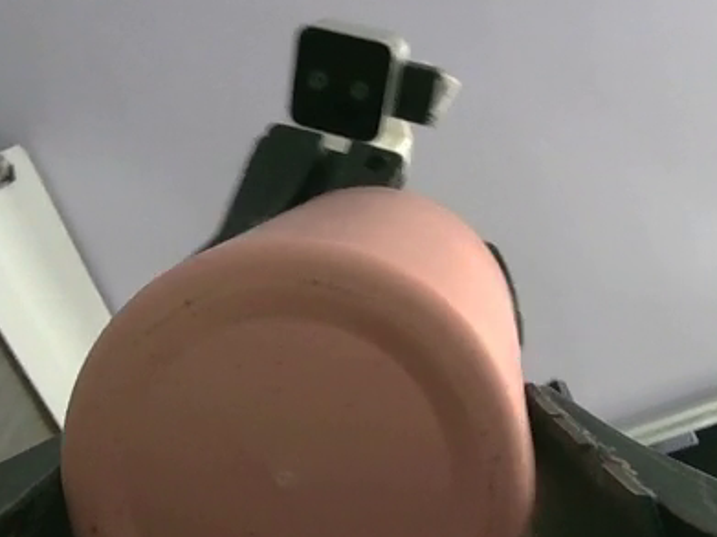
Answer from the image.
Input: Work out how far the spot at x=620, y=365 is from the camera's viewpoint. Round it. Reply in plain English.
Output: Roughly 89 cm from the viewpoint.
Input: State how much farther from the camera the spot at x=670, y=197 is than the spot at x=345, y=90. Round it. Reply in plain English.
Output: Just about 52 cm.
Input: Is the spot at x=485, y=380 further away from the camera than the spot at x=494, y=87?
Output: No
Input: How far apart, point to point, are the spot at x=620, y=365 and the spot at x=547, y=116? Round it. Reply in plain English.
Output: Straight line: 33 cm.
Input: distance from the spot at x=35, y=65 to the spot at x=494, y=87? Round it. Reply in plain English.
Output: I get 47 cm.
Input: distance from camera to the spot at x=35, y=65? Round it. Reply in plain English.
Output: Roughly 74 cm from the viewpoint.
